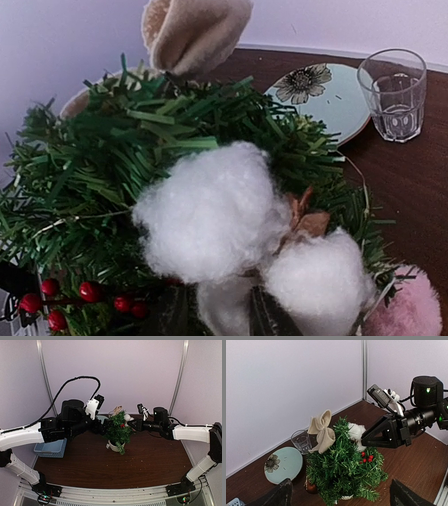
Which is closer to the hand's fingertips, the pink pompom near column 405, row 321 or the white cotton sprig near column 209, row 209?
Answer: the white cotton sprig
